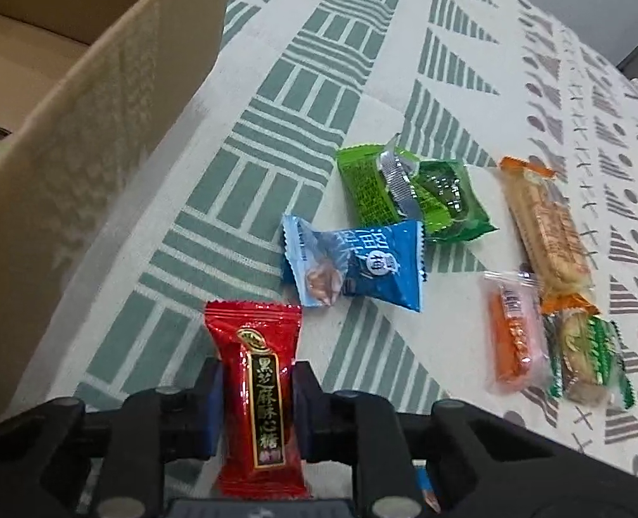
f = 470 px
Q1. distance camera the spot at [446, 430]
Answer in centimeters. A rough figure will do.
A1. 9

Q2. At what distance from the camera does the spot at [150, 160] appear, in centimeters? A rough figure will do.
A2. 19

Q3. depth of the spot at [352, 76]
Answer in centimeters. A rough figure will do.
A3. 27

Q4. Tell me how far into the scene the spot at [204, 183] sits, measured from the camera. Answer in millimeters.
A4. 202

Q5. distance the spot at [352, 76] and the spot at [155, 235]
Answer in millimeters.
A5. 161

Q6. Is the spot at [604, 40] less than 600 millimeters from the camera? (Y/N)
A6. N

